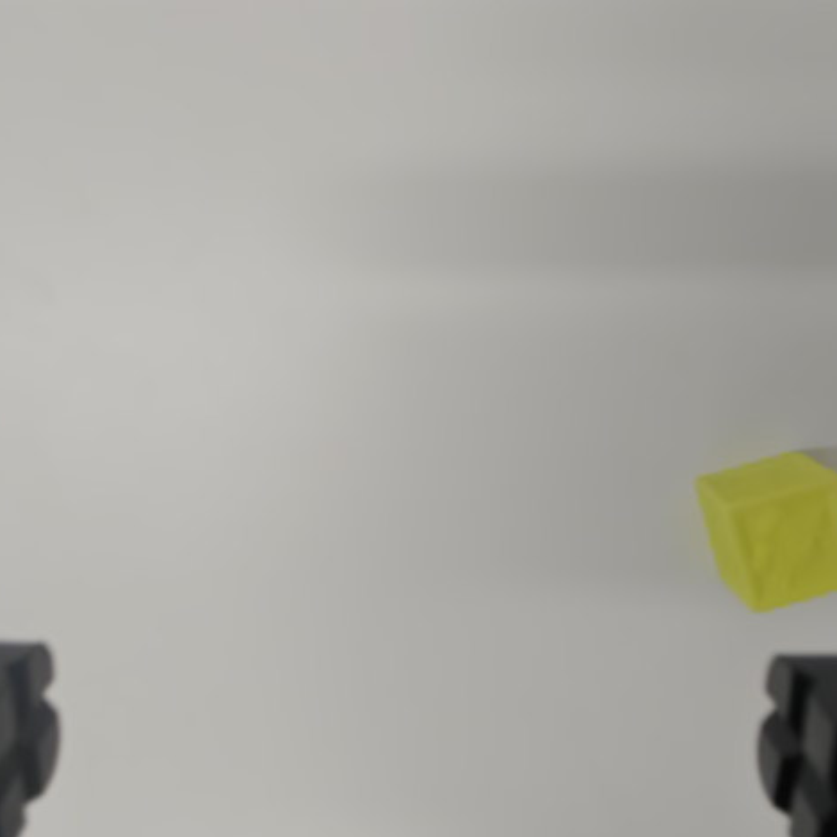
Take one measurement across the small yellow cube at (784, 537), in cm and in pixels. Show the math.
True size ≈ 6.9 cm
Endpoints: (764, 461), (801, 601)
Apparent size = √((801 - 764)² + (601 - 461)²) = 145 px
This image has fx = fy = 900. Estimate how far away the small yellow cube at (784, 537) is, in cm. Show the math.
Depth = focal length · true size / apparent size = 900 · 6.9 / 145 = 42.8 cm
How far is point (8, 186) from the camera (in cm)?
44.9
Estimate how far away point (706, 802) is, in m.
0.504
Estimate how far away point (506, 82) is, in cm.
43.1
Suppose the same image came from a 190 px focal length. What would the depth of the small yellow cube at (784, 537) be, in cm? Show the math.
Depth = focal length · true size / apparent size = 190 · 6.9 / 145 = 9.0 cm
